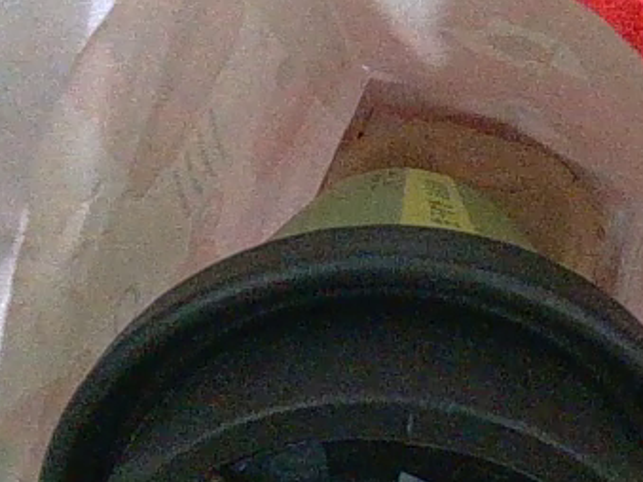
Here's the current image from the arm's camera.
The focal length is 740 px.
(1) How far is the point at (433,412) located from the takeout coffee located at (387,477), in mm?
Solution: 12 mm.
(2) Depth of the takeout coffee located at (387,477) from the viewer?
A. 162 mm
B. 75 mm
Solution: B
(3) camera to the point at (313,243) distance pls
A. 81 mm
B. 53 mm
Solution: A
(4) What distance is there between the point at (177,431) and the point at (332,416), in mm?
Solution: 17 mm.
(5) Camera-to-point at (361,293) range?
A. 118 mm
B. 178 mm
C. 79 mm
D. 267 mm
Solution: C
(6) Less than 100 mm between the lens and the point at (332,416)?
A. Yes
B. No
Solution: A
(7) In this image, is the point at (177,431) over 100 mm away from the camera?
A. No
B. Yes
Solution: A
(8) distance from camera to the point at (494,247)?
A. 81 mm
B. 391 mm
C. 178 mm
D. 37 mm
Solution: A
